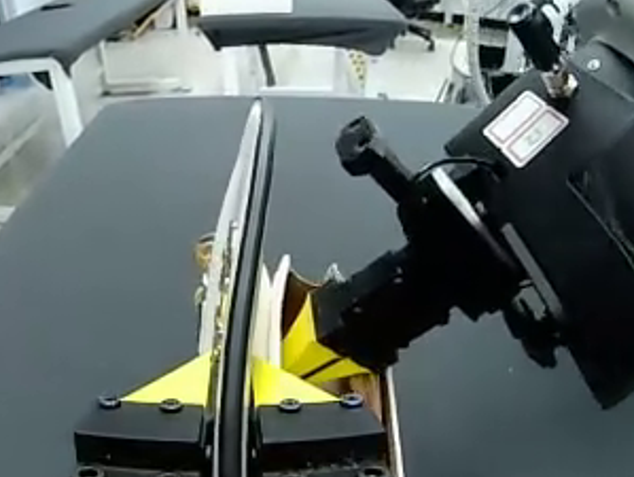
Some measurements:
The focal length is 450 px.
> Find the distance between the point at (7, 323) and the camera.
about 347 millimetres
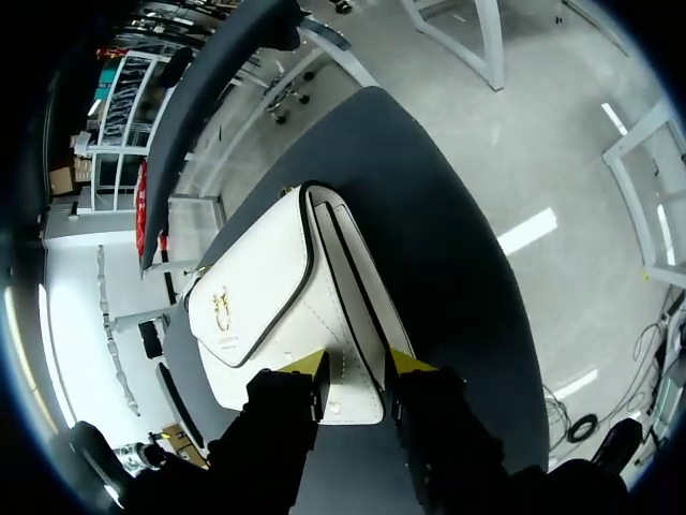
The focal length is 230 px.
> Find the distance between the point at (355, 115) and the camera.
about 147 millimetres
